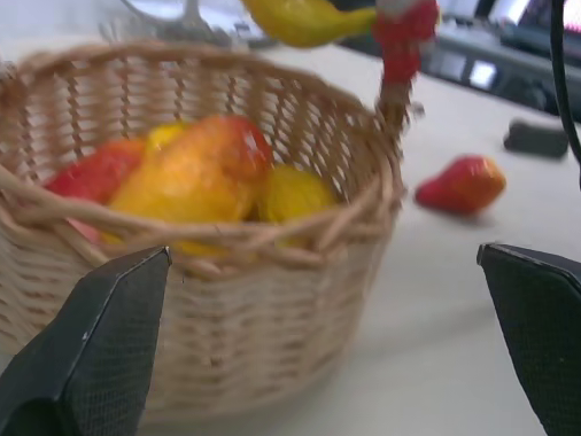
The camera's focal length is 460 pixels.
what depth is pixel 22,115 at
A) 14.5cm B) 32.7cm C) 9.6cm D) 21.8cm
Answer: D)
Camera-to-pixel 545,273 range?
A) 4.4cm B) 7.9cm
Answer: B)
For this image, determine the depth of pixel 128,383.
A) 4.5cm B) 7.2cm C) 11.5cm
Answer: B)
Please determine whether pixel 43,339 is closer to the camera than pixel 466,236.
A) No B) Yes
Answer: B)
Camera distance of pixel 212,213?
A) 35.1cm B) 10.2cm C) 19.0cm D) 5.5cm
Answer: C)
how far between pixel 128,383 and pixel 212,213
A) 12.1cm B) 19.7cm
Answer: A)
